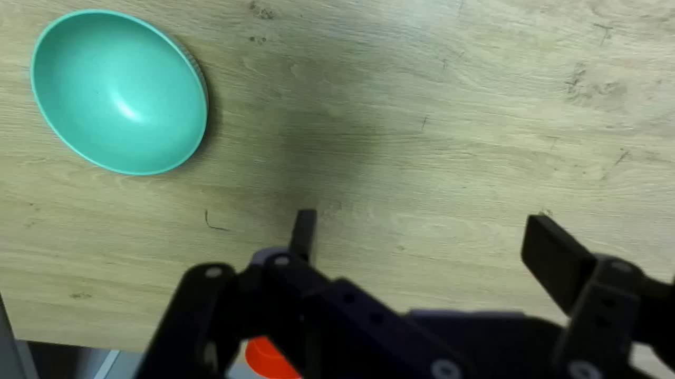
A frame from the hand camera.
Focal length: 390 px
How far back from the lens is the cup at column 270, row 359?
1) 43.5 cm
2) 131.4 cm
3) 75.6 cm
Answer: 1) 43.5 cm
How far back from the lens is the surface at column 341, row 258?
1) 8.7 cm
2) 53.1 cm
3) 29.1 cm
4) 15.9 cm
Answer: 2) 53.1 cm
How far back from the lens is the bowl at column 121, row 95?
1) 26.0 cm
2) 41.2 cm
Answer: 2) 41.2 cm
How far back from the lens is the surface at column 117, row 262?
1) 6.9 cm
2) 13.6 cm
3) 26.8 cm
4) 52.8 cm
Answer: 4) 52.8 cm
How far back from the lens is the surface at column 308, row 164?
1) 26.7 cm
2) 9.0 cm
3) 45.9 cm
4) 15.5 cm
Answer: 3) 45.9 cm
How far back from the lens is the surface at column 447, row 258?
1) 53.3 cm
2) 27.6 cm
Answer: 1) 53.3 cm
